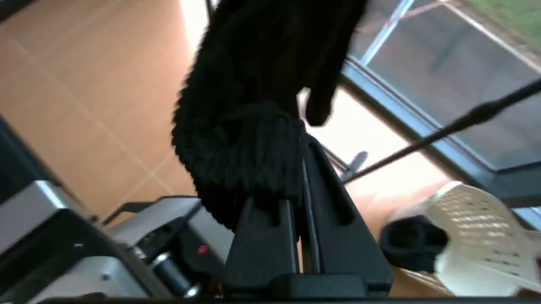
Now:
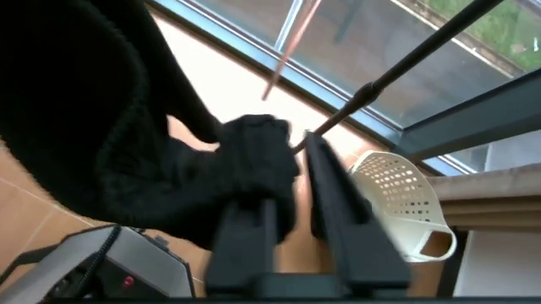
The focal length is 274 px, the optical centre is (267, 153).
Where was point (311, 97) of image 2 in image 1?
[396, 120]
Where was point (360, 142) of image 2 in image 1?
[441, 175]
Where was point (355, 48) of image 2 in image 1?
[456, 77]
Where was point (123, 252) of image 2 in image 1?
[204, 223]
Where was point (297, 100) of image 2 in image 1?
[380, 120]
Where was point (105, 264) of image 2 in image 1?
[187, 229]
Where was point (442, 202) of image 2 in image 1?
[535, 261]
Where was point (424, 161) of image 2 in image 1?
[515, 211]
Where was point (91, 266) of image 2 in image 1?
[175, 228]
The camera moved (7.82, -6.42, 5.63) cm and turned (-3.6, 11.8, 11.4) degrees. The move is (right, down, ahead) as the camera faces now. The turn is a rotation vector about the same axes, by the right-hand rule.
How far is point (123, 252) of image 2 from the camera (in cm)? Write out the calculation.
Same point in image 1: (204, 223)
Lens distortion: small
With the camera's turn undone = (204, 223) rotated by (3.6, -11.8, -11.4) degrees = (157, 226)
Shift in x = 157 - 123 = 34 px
Pixels from centre = 157 - 267 = -110 px
Depth = (focal length · move right - pixels from centre · move ahead) / shift = (274 · 7.82 - (-110) · 5.63) / 34 = (2142.68 - (-619.3)) / 34 = 2761.98 / 34 = 81.2 cm
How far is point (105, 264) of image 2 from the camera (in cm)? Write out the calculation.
Same point in image 1: (187, 229)
Lens distortion: small
With the camera's turn undone = (187, 229) rotated by (3.6, -11.8, -11.4) degrees = (140, 237)
Shift in x = 140 - 105 = 35 px
Pixels from centre = 140 - 267 = -127 px
Depth = (focal length · move right - pixels from centre · move ahead) / shift = (274 · 7.82 - (-127) · 5.63) / 35 = (2142.68 - (-715.01)) / 35 = 2857.69 / 35 = 81.6 cm
